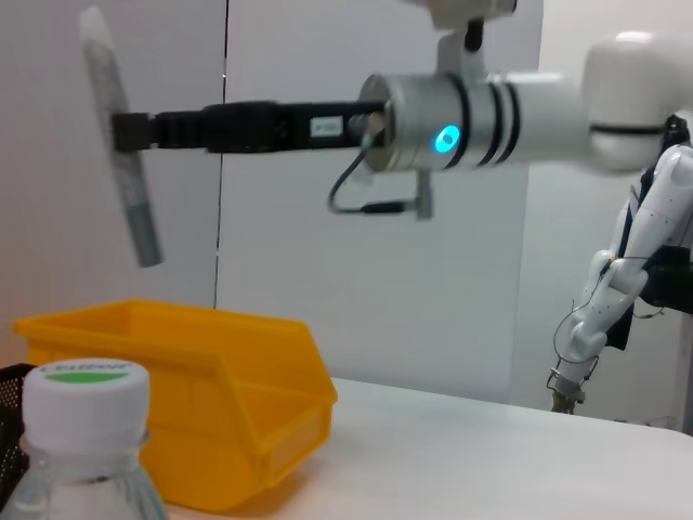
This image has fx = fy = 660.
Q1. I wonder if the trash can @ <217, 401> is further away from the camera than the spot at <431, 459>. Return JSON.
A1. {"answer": false}

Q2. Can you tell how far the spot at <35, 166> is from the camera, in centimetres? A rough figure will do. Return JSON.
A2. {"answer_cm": 59}

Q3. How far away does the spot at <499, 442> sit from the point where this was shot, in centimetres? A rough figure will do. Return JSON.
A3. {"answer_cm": 65}

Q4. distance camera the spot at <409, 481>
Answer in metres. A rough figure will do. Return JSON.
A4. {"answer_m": 0.55}

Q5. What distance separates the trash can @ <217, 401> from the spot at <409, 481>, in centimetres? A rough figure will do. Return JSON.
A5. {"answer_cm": 20}

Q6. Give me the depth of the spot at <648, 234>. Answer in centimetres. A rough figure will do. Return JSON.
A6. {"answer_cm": 177}

